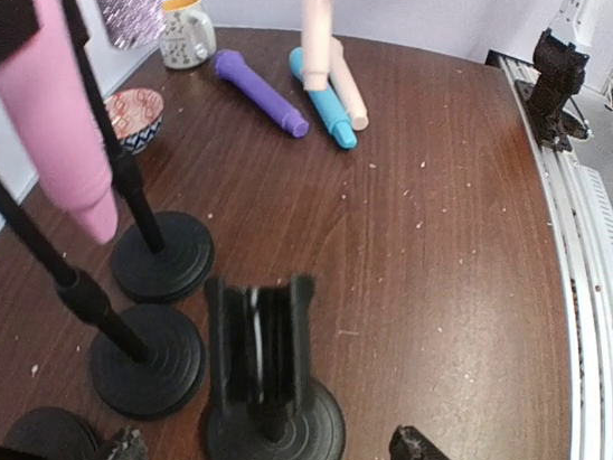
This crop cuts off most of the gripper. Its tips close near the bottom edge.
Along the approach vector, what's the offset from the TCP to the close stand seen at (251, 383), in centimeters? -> 3.4 centimeters
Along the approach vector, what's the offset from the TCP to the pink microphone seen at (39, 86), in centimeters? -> 5.5 centimeters
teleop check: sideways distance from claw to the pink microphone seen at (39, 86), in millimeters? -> 79 millimeters left
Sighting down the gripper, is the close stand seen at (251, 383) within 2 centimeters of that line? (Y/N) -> Y
